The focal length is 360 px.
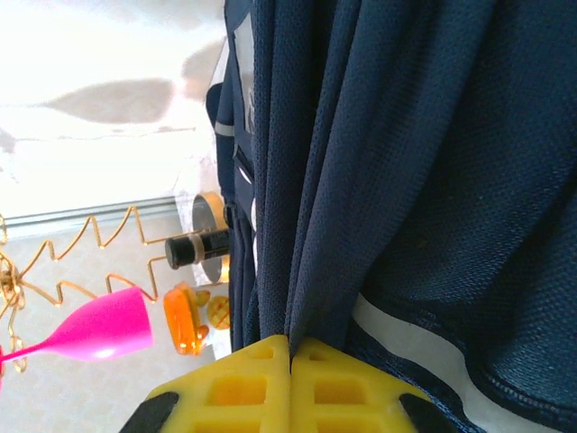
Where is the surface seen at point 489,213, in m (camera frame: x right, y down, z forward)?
(0.039, -0.001, 0.069)

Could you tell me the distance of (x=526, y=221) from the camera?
0.068m

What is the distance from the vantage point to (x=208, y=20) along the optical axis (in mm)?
406

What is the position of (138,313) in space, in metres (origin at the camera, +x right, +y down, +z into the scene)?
(-0.190, 0.119, 0.447)

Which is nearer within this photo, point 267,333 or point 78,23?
point 267,333

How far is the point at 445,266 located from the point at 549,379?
28 mm

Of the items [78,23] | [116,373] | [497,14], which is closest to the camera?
[497,14]

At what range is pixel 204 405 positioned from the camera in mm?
61

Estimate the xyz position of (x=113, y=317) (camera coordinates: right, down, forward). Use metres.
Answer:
(-0.216, 0.120, 0.434)

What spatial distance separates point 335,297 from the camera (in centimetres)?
7.9

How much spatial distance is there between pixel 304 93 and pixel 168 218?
0.876 m

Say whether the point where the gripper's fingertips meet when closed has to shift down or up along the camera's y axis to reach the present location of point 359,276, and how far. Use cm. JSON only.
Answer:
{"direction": "up", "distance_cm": 2.4}

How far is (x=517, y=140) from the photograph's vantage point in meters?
0.063

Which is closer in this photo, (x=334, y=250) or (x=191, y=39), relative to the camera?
(x=334, y=250)

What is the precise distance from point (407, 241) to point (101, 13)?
1.331 feet

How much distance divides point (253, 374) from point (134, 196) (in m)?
0.836

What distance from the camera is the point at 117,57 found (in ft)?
1.353

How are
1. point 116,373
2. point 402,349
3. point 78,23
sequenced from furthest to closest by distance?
point 116,373 > point 78,23 > point 402,349

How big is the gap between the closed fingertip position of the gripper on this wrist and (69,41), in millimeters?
424

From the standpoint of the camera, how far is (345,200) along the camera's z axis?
6.8 cm

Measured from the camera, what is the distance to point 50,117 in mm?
473

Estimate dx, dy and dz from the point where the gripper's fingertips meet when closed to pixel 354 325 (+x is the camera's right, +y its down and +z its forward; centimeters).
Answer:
(1.7, -0.8, 0.0)

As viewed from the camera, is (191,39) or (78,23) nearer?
(78,23)

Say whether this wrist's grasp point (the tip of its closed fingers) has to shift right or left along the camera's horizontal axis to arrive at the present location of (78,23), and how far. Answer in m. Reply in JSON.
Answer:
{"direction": "left", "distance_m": 0.212}

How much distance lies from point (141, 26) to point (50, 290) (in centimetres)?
61.7

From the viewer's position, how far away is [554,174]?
0.204 ft
